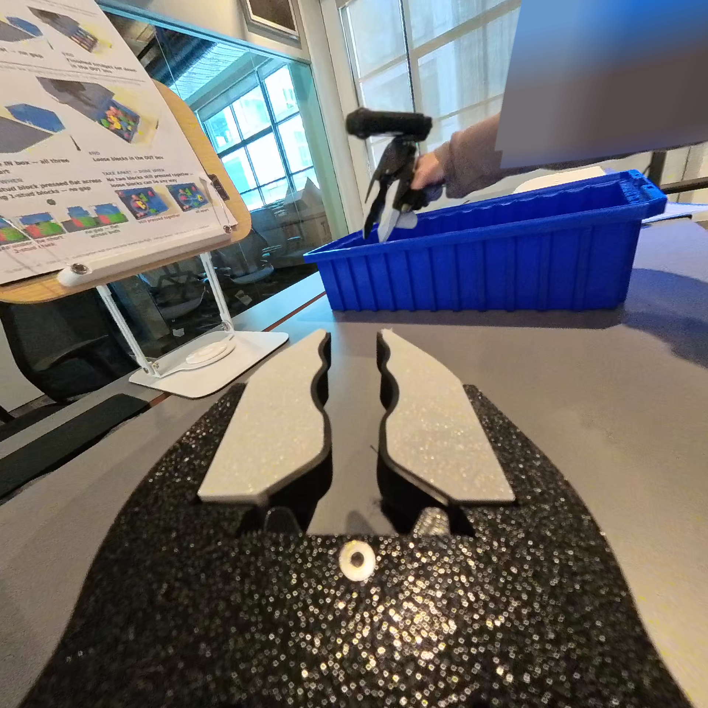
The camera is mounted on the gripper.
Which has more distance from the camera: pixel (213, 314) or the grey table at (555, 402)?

pixel (213, 314)

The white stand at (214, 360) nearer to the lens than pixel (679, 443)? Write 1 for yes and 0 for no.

0

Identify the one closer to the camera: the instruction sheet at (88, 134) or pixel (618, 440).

pixel (618, 440)

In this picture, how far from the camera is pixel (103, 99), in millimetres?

365 mm

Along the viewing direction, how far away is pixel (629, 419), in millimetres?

190 mm

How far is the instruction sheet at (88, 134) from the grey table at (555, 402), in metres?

0.556 m

